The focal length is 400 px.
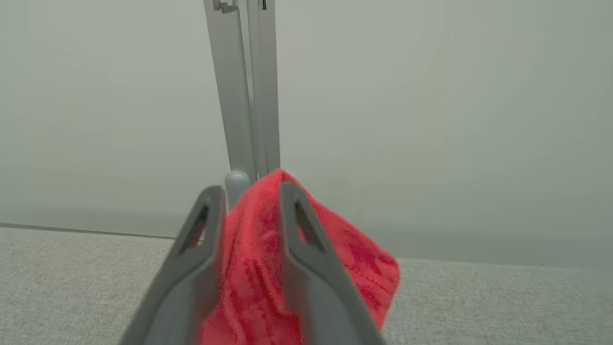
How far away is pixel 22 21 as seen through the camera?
457 mm

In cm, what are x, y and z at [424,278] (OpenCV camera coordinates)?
(8.2, 7.5, 30.3)

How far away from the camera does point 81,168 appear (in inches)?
23.46

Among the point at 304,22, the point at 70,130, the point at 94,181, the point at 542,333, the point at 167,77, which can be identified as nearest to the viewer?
the point at 542,333

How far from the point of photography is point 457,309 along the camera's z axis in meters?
0.277

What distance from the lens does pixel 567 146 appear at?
0.513m

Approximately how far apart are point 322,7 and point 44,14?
1.126ft

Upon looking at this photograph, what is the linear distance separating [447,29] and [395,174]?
0.191 meters

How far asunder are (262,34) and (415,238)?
1.197 feet

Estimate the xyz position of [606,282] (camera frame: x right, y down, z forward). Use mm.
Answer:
(201, 74, 304)

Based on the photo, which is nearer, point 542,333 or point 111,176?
point 542,333

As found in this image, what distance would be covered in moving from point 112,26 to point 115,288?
1.094 ft

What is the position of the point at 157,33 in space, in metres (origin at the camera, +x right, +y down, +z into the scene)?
(-0.177, -0.168, 0.458)

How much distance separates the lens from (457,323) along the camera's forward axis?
0.268m

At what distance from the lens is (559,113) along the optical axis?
48.8 cm

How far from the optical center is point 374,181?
1.852 feet

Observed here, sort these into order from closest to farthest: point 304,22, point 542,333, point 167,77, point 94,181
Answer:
point 542,333, point 304,22, point 167,77, point 94,181

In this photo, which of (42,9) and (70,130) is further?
(70,130)

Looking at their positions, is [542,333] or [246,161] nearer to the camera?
[542,333]

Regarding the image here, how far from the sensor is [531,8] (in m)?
0.424

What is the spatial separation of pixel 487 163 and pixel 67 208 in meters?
0.655

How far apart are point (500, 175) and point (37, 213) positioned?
74.4 centimetres

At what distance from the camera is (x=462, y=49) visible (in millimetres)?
453
